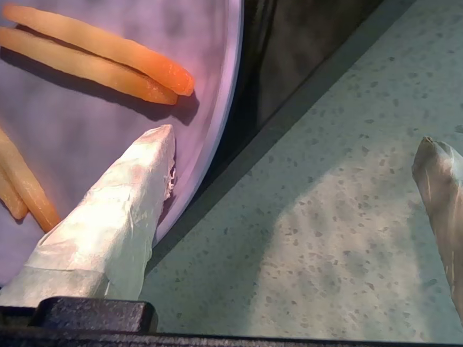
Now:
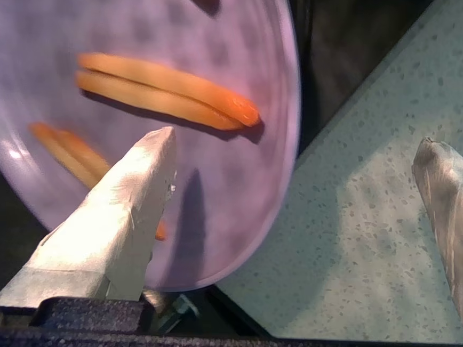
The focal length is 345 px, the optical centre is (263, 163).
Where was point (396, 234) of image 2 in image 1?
[341, 268]
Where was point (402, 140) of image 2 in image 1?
[355, 162]
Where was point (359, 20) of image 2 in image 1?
[325, 2]
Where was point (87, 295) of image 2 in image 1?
on the gripper
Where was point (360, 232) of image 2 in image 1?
[303, 265]
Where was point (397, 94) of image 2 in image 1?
[353, 112]
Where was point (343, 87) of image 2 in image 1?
[302, 70]
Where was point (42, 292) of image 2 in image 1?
on the gripper
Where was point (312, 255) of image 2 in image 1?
[247, 291]
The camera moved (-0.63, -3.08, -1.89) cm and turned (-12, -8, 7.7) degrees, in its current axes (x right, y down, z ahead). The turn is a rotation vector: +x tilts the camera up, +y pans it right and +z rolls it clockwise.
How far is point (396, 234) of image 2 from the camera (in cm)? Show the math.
Match in image 1: (341, 268)
Lens distortion: small
With the camera's turn undone = (341, 268) rotated by (12, 8, -7.7) degrees = (398, 181)
Shift in y = 181 - 234 = -53 px
Pixels from centre = 181 - 163 = 18 px
Depth = (focal length × move down - pixels from centre × move ahead) / shift = (345 × (-3.08) - 18 × (-1.89)) / (-53) = (-1062.6 - (-34.02)) / (-53) = -1028.58 / (-53) = 19.4 cm
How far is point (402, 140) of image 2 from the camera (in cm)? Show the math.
Match in image 1: (355, 162)
Lens distortion: small
With the camera's turn undone = (355, 162) rotated by (12, 8, -7.7) degrees = (406, 70)
Shift in y = 70 - 140 = -70 px
Pixels from centre = 70 - 163 = -93 px
Depth = (focal length × move down - pixels from centre × move ahead) / shift = (345 × (-3.08) - (-93) × (-1.89)) / (-70) = (-1062.6 - 175.77) / (-70) = -1238.37 / (-70) = 17.7 cm
